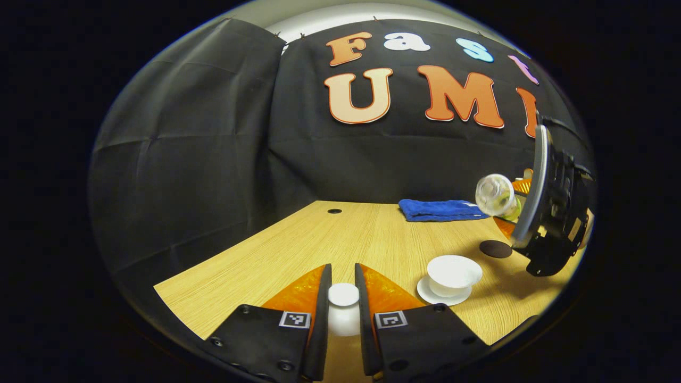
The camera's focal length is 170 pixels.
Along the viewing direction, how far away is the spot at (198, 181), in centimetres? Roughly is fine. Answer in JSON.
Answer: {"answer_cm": 44}
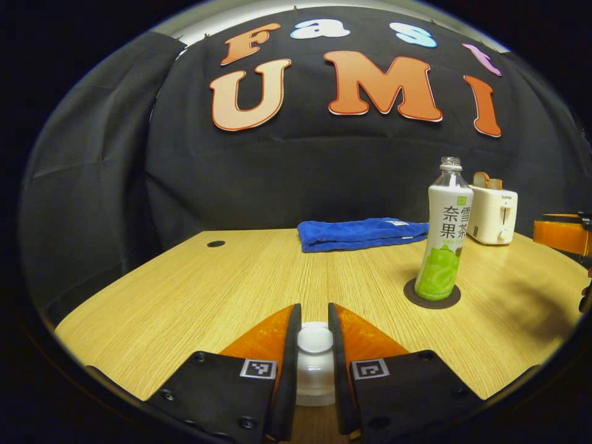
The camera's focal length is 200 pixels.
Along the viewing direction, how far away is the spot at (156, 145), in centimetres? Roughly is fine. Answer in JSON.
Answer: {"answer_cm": 65}
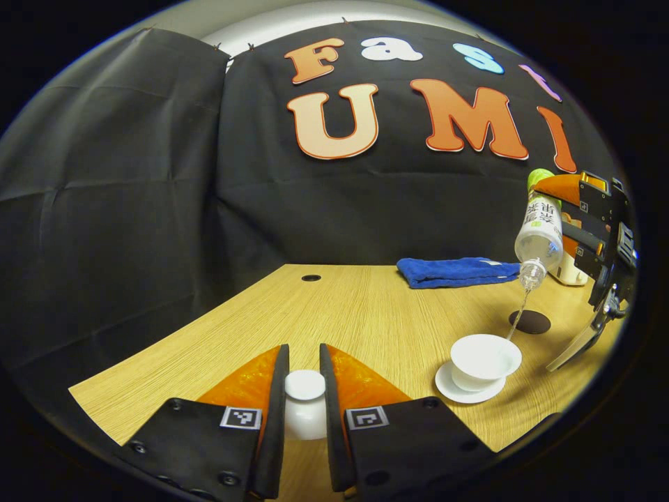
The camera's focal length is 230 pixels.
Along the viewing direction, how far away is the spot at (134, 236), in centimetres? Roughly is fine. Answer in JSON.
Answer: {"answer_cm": 40}
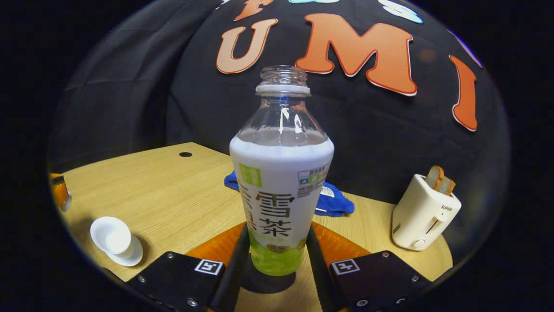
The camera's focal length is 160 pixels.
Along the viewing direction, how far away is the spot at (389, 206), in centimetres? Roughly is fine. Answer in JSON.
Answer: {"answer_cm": 38}
